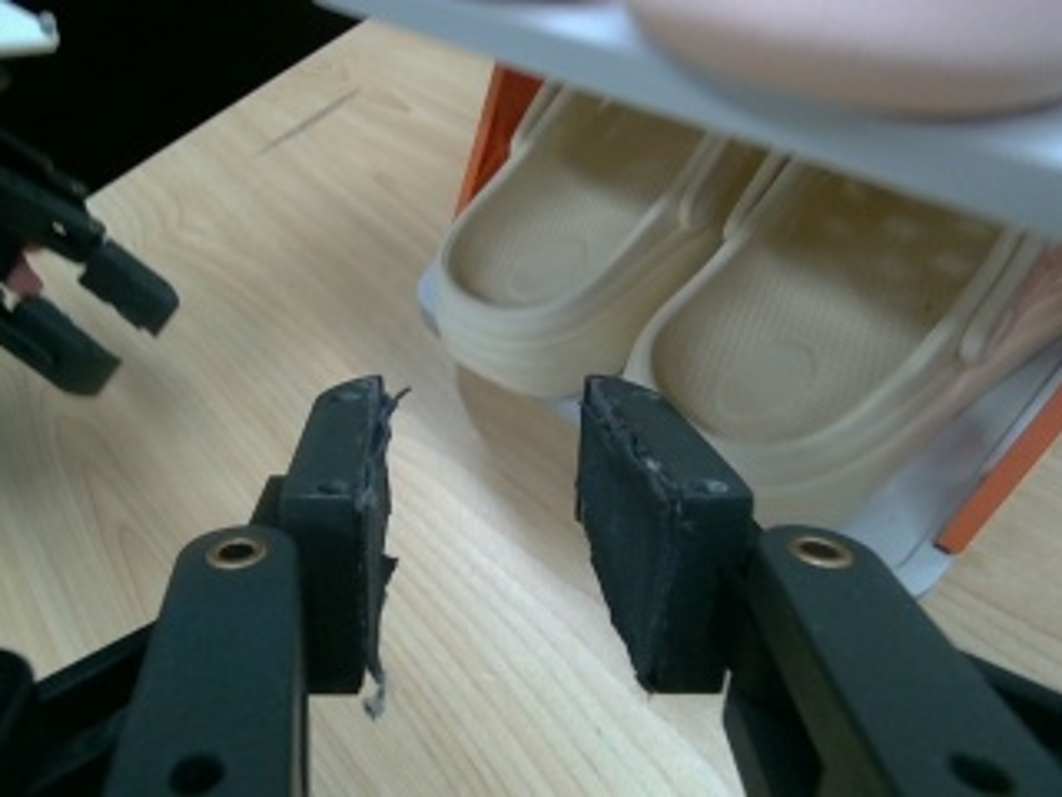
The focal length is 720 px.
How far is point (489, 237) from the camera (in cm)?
29.6
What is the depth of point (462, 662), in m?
0.256
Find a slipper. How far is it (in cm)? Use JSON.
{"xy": [864, 307], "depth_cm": 24.9}
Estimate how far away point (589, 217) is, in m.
0.297
